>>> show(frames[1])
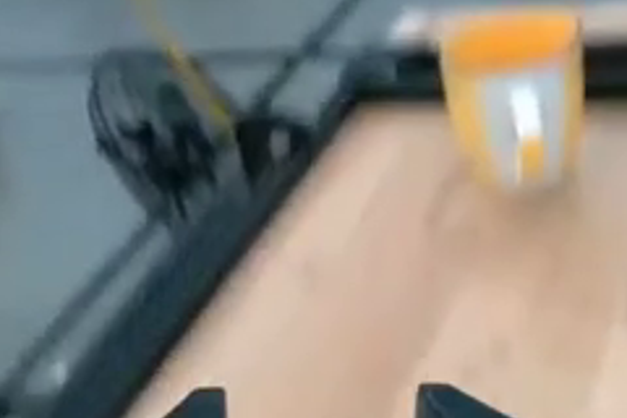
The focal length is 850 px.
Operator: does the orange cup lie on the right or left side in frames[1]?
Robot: Right.
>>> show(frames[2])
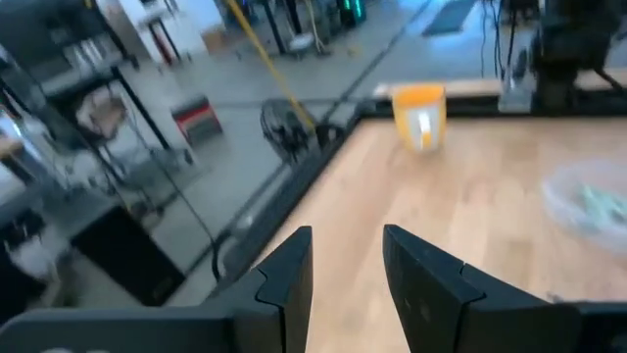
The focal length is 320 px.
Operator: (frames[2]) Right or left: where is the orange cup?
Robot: Right.
